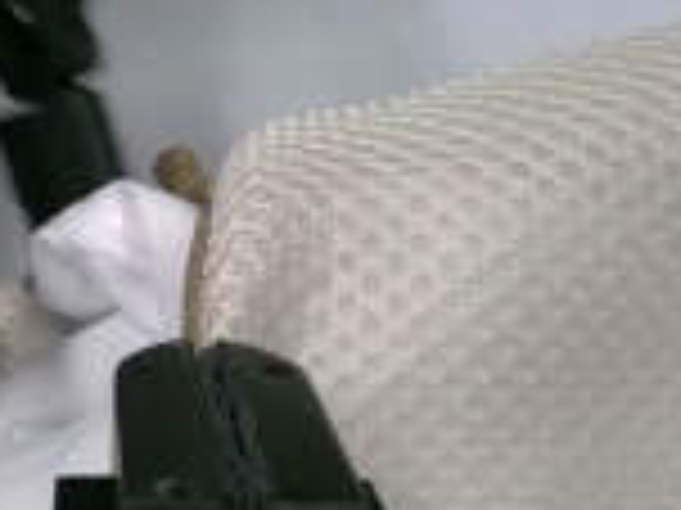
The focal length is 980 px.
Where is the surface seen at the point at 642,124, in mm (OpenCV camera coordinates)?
(60, -26, 225)

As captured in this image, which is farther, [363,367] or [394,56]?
[394,56]

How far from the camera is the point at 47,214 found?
188mm

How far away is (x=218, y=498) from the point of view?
0.266 feet

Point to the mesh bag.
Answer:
[615, 259]

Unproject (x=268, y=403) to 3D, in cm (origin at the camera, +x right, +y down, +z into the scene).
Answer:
(-0.8, 1.5, 10.3)

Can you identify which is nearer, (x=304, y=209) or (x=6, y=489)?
(x=6, y=489)

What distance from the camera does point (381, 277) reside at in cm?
20.1

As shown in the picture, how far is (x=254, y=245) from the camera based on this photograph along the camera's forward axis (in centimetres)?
18.6

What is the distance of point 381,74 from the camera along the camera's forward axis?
29.5cm

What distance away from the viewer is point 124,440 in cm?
8.9

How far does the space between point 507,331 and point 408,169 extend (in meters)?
0.038

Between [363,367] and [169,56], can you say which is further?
[169,56]

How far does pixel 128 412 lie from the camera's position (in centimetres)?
9.6

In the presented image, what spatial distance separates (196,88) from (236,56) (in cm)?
1.6

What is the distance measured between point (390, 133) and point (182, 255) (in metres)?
0.059

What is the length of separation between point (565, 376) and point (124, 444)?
14.2cm

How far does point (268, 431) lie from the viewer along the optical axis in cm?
9.3
